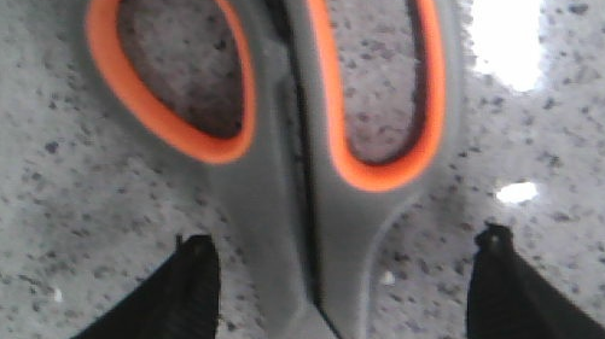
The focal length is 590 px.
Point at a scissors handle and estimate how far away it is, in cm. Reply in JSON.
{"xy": [359, 197], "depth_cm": 12.8}
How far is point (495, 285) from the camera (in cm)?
10.0
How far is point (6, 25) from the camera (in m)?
0.133
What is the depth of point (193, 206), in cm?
14.3
